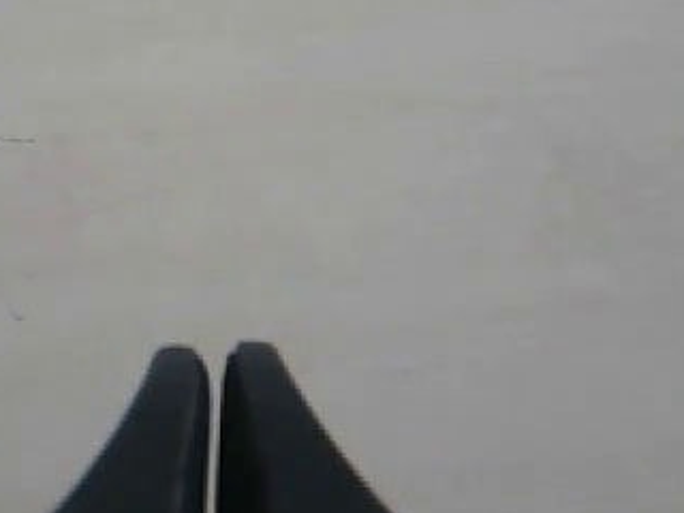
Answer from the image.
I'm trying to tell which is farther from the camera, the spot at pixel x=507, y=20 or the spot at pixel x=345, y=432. The spot at pixel x=507, y=20 lies farther out.
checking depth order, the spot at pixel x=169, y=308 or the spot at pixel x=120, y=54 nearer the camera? Going with the spot at pixel x=169, y=308.
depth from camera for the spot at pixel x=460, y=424 Around 33.4 cm.
